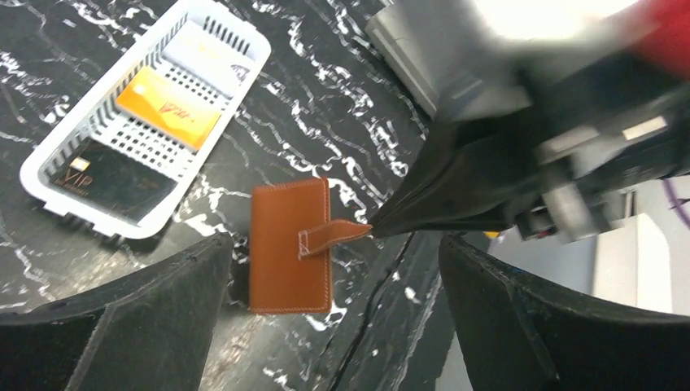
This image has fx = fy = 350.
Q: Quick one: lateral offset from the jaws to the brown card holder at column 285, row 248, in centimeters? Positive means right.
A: -3.9
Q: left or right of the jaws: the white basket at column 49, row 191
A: left
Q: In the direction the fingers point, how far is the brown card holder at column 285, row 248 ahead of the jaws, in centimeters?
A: 6.4
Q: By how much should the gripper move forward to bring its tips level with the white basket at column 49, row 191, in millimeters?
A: 89
